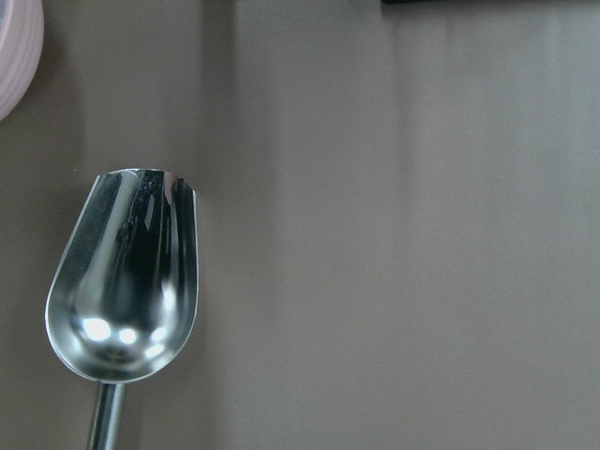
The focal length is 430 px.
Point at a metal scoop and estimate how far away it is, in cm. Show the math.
Location: (122, 304)
Endpoints: (52, 284), (190, 332)
Apparent size = √((190 − 52)² + (332 − 284)²) = 146 px
True size ≈ 9.5 cm
Depth = focal length × true size / apparent size = 430 × 9.5 / 146 = 28.0 cm
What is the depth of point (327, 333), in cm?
33.3
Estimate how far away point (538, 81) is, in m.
0.339
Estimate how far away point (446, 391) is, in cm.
33.7
